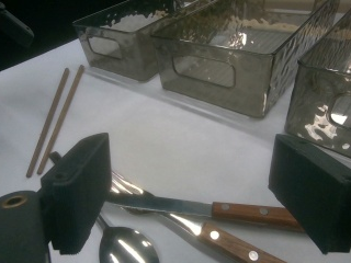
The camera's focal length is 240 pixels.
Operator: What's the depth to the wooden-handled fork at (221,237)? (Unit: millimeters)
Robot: 161 mm
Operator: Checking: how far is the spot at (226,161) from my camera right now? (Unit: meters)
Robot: 0.228 m
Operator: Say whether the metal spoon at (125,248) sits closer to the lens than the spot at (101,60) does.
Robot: Yes
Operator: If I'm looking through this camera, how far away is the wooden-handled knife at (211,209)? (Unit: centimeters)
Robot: 18.3 cm
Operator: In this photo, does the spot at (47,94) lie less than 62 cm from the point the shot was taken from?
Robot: Yes
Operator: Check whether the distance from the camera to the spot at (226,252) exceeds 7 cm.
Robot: Yes
